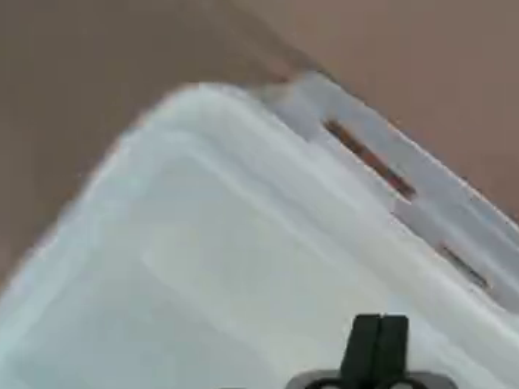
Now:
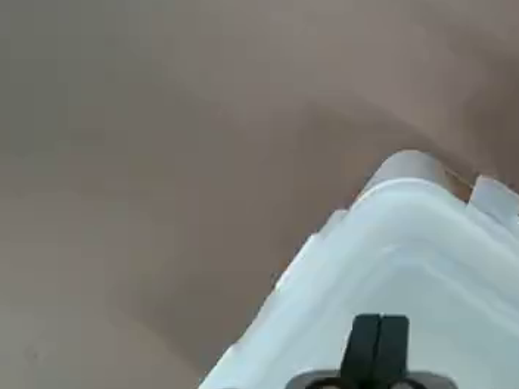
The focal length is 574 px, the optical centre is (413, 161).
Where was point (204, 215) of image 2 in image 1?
[87, 135]
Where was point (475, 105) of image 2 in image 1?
[354, 47]
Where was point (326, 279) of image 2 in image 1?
[121, 167]
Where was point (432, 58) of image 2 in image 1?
out of view
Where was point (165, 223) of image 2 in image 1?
[50, 139]
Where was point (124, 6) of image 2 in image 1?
out of view
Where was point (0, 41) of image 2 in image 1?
out of view
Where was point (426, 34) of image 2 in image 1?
out of view
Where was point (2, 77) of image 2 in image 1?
out of view
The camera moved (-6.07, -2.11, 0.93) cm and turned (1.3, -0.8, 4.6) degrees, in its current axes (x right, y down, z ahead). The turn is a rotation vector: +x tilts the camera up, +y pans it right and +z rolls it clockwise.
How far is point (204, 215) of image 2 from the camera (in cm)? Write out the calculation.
Match in image 1: (87, 135)
Lens distortion: small
With the camera's turn undone = (87, 135) rotated by (-1.3, 0.8, -4.6) degrees = (97, 174)
Parallax in x = 97 - 204 = -107 px
Pixels from centre = 97 - 413 = -316 px
Depth = (focal length × move right - pixels from centre × move ahead) / parallax = (574 × (-6.07) - (-316) × 0.93) / (-107) = (-3484.18 - (-293.88)) / (-107) = -3190.3 / (-107) = 29.8 cm
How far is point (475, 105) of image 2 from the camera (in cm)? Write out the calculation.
Match in image 1: (354, 47)
Lens distortion: small
With the camera's turn undone = (354, 47) rotated by (-1.3, 0.8, -4.6) degrees = (354, 65)
Parallax in x = 354 - 475 = -121 px
Pixels from centre = 354 - 413 = -59 px
Depth = (focal length × move right - pixels from centre × move ahead) / parallax = (574 × (-6.07) - (-59) × 0.93) / (-121) = (-3484.18 - (-54.87)) / (-121) = -3429.31 / (-121) = 28.3 cm
